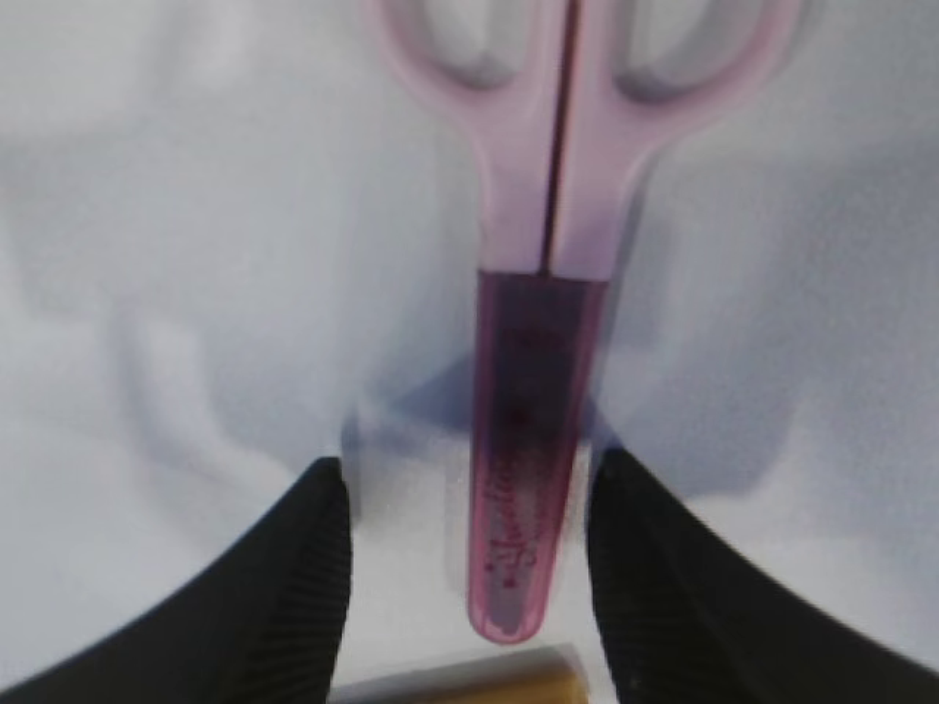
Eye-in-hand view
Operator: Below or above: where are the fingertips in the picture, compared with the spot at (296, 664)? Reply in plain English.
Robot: The fingertips appear above the spot at (296, 664) in the picture.
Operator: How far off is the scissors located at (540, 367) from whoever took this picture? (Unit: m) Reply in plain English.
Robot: The camera is separated from the scissors located at (540, 367) by 0.106 meters.
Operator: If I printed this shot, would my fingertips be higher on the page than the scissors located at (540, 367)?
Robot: No.
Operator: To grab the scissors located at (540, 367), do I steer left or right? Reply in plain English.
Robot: Relative to the gripper, the scissors located at (540, 367) is on the right.
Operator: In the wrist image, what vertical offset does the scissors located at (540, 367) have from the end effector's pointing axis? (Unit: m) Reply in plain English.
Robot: The gripper's vertical error to the scissors located at (540, 367), expressed in its own frame, is 0.023 meters up.
